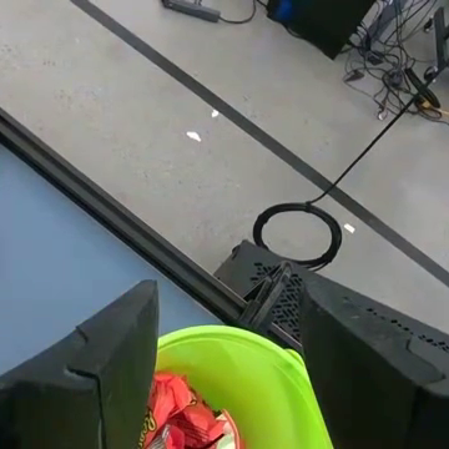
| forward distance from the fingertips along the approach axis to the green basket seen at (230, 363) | 0.113 m. |
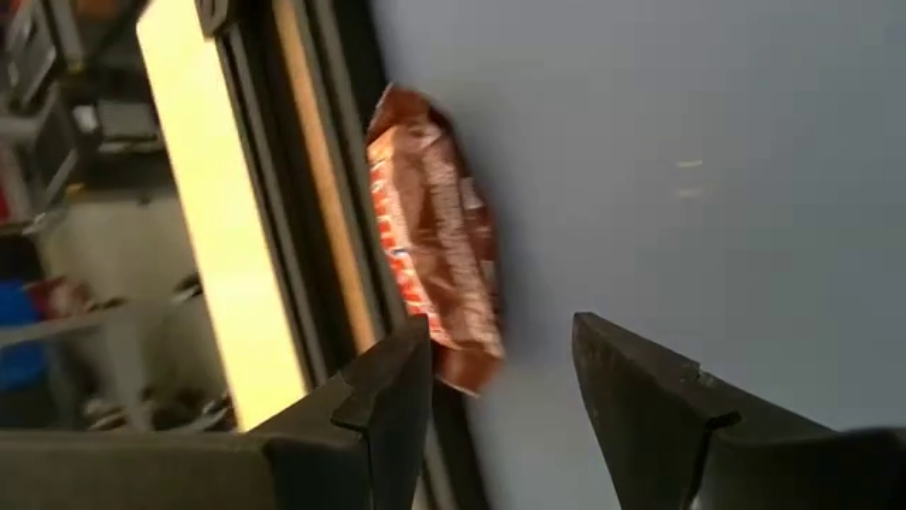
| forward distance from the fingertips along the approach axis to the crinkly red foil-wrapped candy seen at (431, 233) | 0.033 m. |
